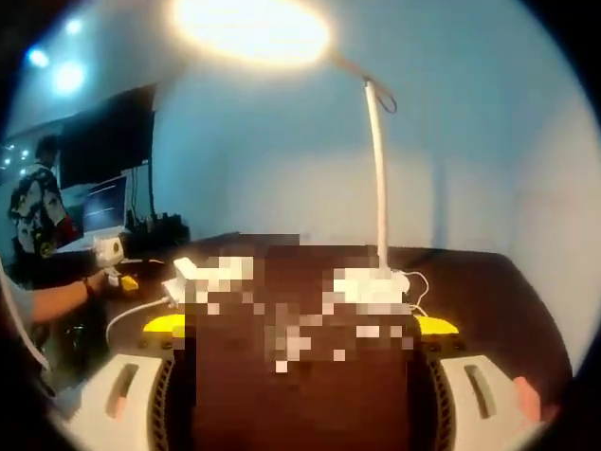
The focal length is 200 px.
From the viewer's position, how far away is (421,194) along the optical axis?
50.0cm

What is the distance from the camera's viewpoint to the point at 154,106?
66.90 inches

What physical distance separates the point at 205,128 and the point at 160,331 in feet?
4.30

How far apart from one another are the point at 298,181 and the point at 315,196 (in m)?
0.09

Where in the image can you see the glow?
(247,27)

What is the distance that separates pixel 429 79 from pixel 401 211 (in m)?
0.44

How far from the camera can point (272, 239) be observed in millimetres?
803

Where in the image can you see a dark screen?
(105, 140)

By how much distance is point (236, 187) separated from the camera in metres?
0.95

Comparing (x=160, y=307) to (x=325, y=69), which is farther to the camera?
(x=325, y=69)

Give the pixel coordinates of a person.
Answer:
(39,211)

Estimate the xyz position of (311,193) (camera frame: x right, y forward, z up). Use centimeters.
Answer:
(3.9, 71.8, 11.5)

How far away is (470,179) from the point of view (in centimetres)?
39.8

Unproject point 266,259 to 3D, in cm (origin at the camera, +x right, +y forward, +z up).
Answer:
(-9.6, 56.1, -9.6)

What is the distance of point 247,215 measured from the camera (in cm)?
94.0

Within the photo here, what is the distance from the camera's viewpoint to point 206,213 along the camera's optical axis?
117.7 centimetres

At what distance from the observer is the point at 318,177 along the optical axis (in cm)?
68.8

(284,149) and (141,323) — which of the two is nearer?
(141,323)

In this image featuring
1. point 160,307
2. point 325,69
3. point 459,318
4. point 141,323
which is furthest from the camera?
point 325,69

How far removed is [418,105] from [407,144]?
0.444 ft
